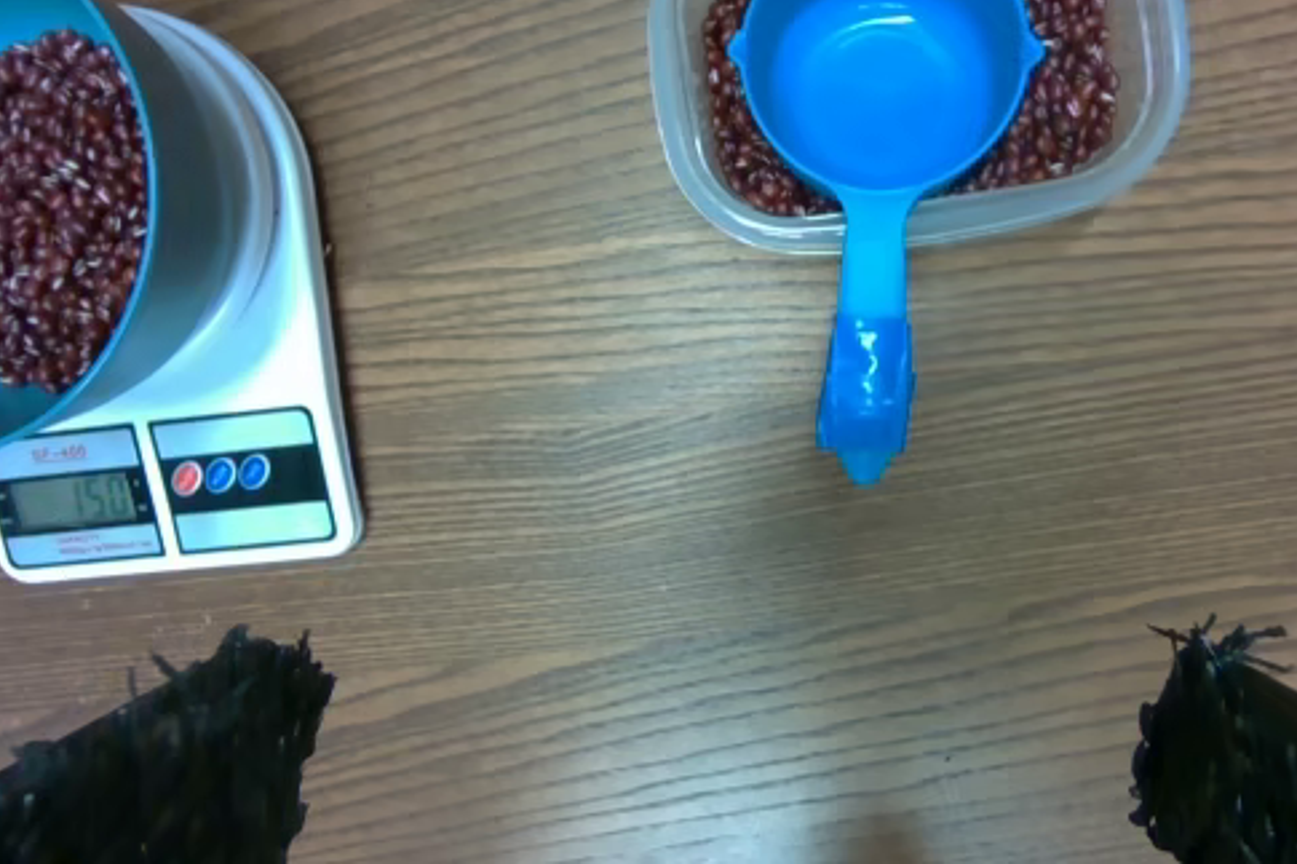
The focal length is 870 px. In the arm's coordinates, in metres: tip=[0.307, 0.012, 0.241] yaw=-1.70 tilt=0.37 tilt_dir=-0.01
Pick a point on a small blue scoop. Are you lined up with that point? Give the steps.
Small blue scoop: at (886, 49)
Where the gripper would land: (775, 431)
Gap right in the picture ≈ 0.038 m
Gap up in the picture ≈ 0.138 m
Picture right, in the arm's axes = (cos(yaw), sin(yaw)) = (cos(-1.70), sin(-1.70)) = (-0.129, -0.992)
Picture up, in the arm's axes = (-sin(yaw), cos(yaw)) = (0.992, -0.129)
Move = gap right × picture right + gap up × picture up = 0.038 × (-0.129, -0.992) + 0.138 × (0.992, -0.129) = (0.132, -0.055) m
Goal = tip + move = (0.307, 0.012) + (0.132, -0.055) = (0.439, -0.043) m
Length of the move = √(0.132² + (-0.055)²) = 0.143 m
Lined up (within 0.02 m)? 0.143 ≥ 0.02, so no
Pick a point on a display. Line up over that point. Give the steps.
Display: at (76, 501)
Where the gripper would land: (775, 431)
Gap right in the picture ≈ -0.280 m
Gap up in the picture ≈ -0.030 m
Picture right, in the arm's axes = (cos(yaw), sin(yaw)) = (cos(-1.70), sin(-1.70)) = (-0.129, -0.992)
Picture up, in the arm's axes = (-sin(yaw), cos(yaw)) = (0.992, -0.129)
Move = gap right × picture right + gap up × picture up = -0.280 × (-0.129, -0.992) + (-0.030) × (0.992, -0.129) = (0.006, 0.282) m
Goal = tip + move = (0.307, 0.012) + (0.006, 0.282) = (0.313, 0.294) m
Length of the move = √(0.006² + 0.282²) = 0.282 m
Already lined up (within 0.02 m)? 0.282 ≥ 0.02, so no
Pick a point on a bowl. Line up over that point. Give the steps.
Bowl: at (1022, 207)
Where the gripper would land: (775, 431)
Gap right in the picture ≈ 0.076 m
Gap up in the picture ≈ 0.078 m
Picture right, in the arm's axes = (cos(yaw), sin(yaw)) = (cos(-1.70), sin(-1.70)) = (-0.129, -0.992)
Picture up, in the arm's axes = (-sin(yaw), cos(yaw)) = (0.992, -0.129)
Move = gap right × picture right + gap up × picture up = 0.076 × (-0.129, -0.992) + 0.078 × (0.992, -0.129) = (0.068, -0.085) m
Goal = tip + move = (0.307, 0.012) + (0.068, -0.085) = (0.375, -0.073) m
Length of the move = √(0.068² + (-0.085)²) = 0.109 m
Already lined up (within 0.02 m)? 0.109 ≥ 0.02, so no
